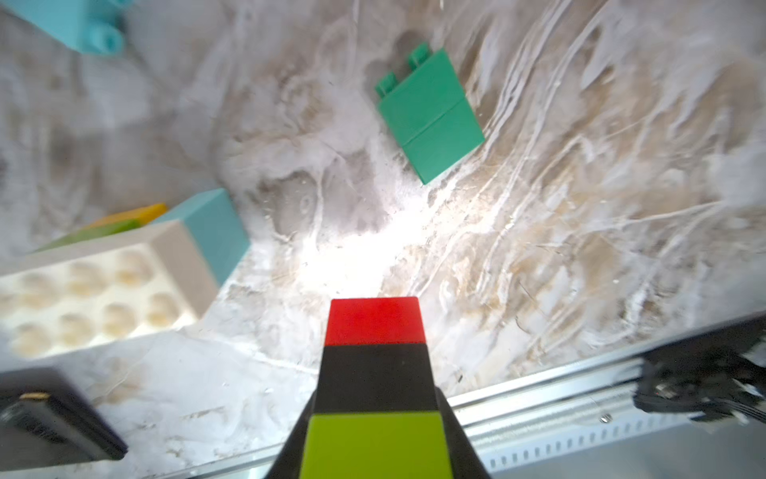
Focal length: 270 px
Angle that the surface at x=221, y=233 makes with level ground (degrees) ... 87
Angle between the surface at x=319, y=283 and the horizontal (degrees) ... 0
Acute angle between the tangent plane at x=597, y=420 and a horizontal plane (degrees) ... 0
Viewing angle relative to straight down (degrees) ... 26
